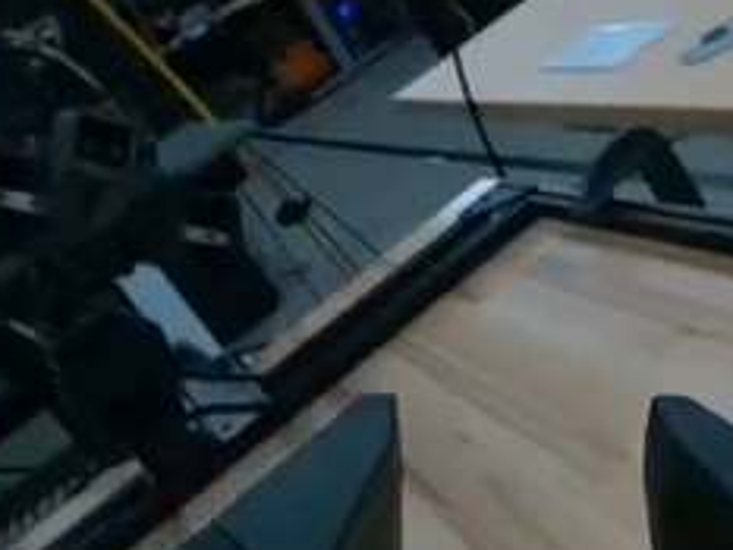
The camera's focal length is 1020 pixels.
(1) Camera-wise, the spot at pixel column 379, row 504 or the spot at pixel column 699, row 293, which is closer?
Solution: the spot at pixel column 379, row 504
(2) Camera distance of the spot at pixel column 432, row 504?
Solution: 62.2cm
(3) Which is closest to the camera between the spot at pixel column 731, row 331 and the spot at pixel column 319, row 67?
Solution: the spot at pixel column 731, row 331
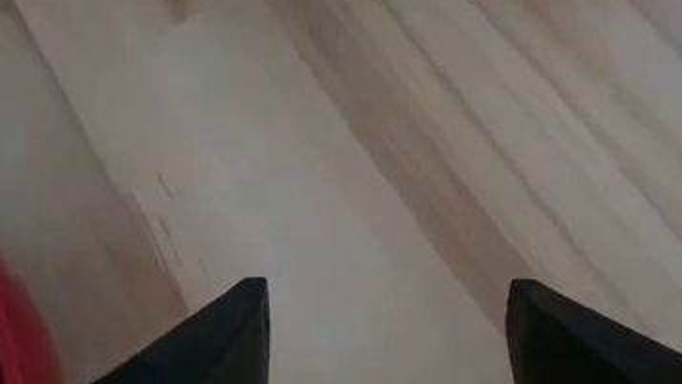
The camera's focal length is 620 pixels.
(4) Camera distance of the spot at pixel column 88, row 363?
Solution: 28.5cm
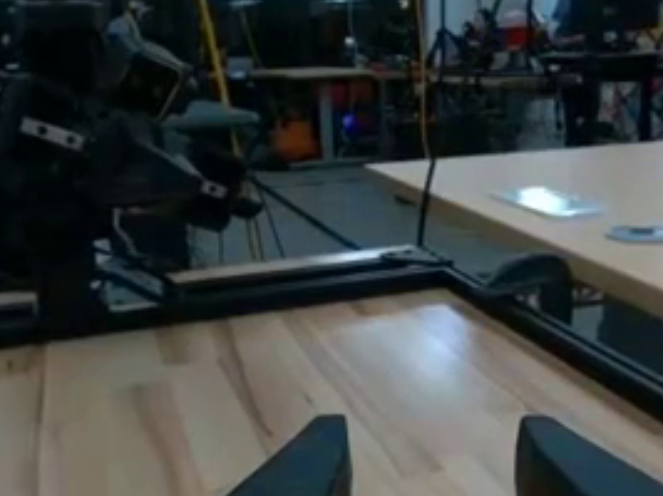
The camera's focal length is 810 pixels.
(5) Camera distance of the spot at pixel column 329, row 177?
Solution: 529.8cm
